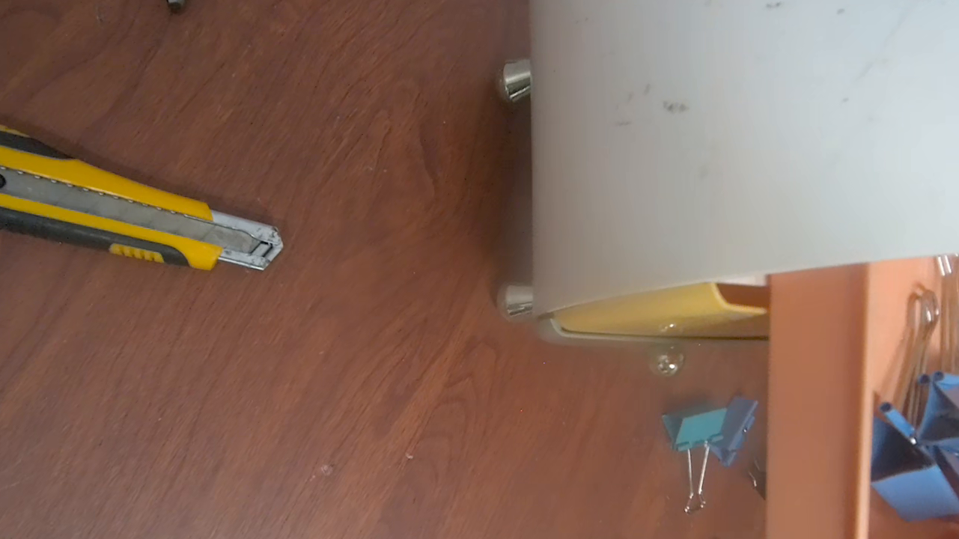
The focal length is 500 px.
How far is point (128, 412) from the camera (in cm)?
22.1
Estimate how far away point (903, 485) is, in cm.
18.1
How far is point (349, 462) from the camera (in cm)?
26.8
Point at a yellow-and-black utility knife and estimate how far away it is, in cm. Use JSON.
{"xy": [29, 189], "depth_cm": 19.4}
